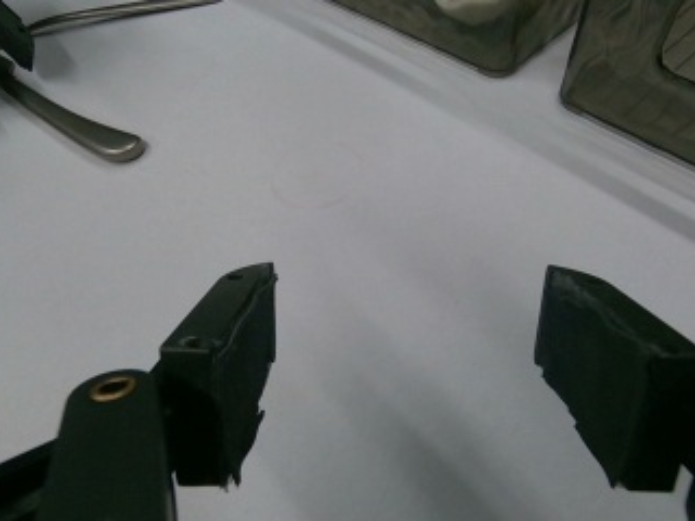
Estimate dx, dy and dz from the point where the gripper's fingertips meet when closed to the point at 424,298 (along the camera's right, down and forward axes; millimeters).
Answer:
(14, 6, 47)

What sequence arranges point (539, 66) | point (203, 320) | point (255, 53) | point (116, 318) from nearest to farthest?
point (203, 320) < point (116, 318) < point (539, 66) < point (255, 53)

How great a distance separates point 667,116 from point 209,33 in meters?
0.241

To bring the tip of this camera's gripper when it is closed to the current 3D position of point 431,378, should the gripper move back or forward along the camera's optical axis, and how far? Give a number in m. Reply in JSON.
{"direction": "forward", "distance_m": 0.031}

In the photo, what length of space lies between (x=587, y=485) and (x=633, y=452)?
0.208 feet

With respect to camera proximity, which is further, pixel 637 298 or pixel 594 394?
pixel 637 298

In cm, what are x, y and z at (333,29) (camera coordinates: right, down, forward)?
(-0.8, -12.9, 26.3)

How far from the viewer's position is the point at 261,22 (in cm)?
27.7

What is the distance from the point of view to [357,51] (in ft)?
0.813

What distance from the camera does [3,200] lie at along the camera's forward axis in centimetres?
21.8

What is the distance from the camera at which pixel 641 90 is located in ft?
0.564

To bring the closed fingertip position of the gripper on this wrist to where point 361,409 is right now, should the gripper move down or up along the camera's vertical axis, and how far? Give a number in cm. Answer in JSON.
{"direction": "down", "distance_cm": 3.8}

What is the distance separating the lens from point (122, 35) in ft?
0.952

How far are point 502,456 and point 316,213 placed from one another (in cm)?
10.9

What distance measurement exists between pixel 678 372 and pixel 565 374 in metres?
0.026

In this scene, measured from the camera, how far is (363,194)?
190 mm

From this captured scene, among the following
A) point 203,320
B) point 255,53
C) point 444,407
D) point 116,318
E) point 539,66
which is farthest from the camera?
point 255,53

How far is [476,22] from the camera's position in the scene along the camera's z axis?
0.208m

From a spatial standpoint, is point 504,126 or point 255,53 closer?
point 504,126

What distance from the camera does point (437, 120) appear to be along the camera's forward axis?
209mm

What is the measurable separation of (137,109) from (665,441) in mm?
257

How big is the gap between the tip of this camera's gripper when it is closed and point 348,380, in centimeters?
4.8

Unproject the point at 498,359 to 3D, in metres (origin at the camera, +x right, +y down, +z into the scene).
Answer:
(0.046, 0.030, 0.144)

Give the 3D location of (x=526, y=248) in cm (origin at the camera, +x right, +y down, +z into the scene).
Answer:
(6.3, -0.4, 16.5)

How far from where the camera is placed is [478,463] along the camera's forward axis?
0.419 ft

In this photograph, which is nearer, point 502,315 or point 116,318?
point 502,315

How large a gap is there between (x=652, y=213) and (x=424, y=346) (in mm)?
97
